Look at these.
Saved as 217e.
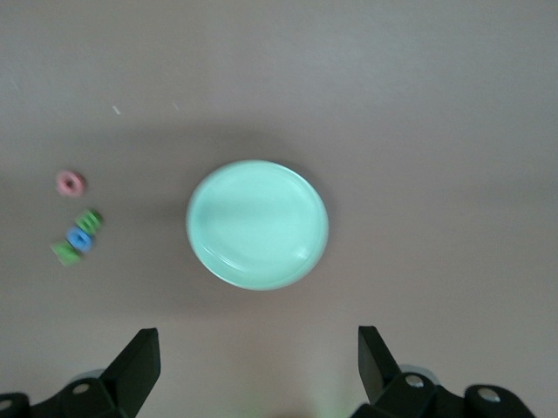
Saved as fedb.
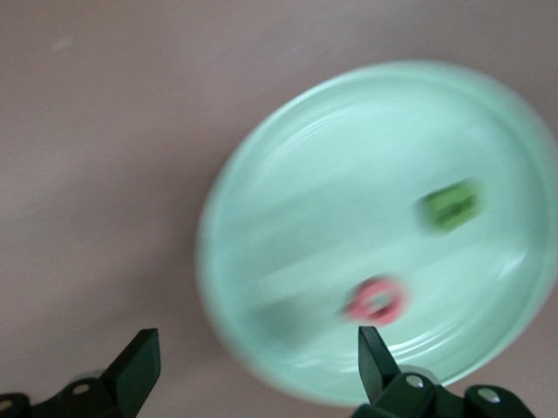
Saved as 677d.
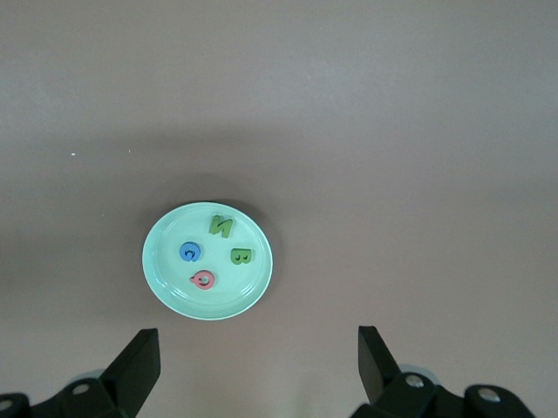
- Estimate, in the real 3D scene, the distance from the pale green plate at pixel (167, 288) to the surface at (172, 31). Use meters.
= 0.379
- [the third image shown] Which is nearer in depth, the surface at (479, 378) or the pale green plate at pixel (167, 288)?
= pale green plate at pixel (167, 288)
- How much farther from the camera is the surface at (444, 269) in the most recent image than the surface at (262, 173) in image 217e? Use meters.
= 0.081
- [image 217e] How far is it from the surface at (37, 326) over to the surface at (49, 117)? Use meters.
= 0.356
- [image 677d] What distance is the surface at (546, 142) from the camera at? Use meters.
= 0.509
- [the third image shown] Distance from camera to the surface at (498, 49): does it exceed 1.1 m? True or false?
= false
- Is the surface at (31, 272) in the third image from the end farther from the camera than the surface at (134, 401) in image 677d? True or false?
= true
